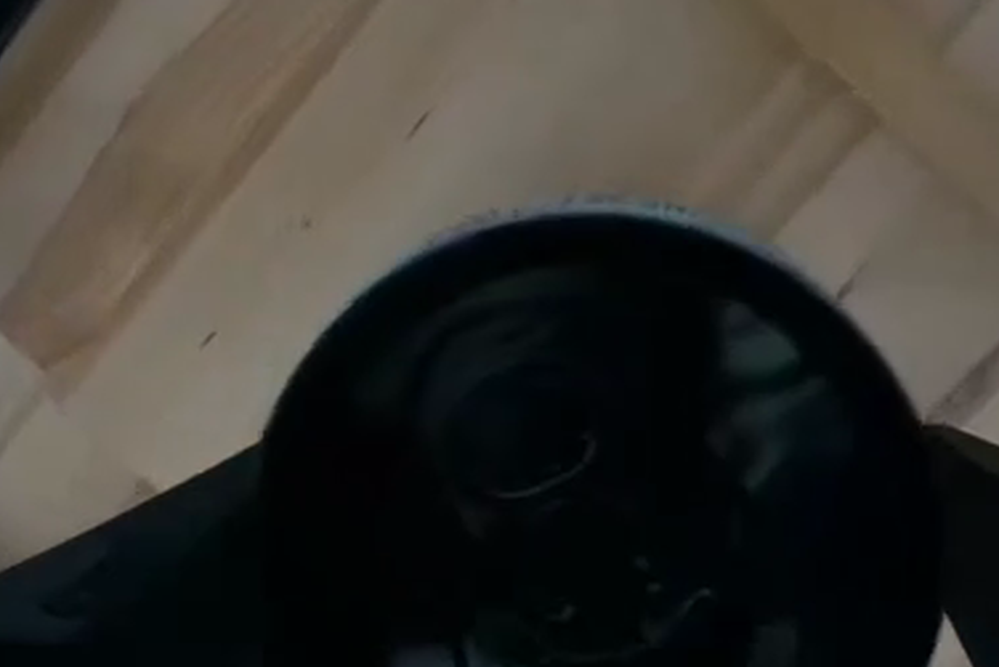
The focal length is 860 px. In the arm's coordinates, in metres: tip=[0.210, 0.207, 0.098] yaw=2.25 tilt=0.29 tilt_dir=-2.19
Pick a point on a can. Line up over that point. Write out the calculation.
Can: at (601, 503)
Where the gripper would land: (645, 471)
Error right in the picture ≈ -0.004 m
Error up in the picture ≈ 0.005 m (as if seen from straight overhead; perspective puts the point's pixel below the landing spot)
Picture right, in the arm's axes = (cos(yaw), sin(yaw)) = (cos(2.25), sin(2.25)) = (-0.628, 0.778)
Picture up, in the arm's axes = (-sin(yaw), cos(yaw)) = (-0.778, -0.628)
Move = error right × picture right + error up × picture up = -0.004 × (-0.628, 0.778) + 0.005 × (-0.778, -0.628) = (-0.001, -0.006) m
Goal = tip + move = (0.210, 0.207) + (-0.001, -0.006) = (0.209, 0.201) m
Length of the move = √((-0.001)² + (-0.006)²) = 0.006 m
Lined up before moving (within 0.02 m)? 0.006 < 0.02, so yes
